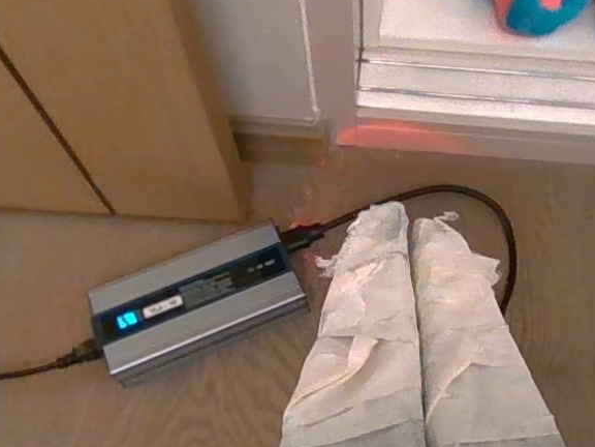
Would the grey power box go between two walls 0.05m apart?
No
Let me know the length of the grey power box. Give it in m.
0.218m
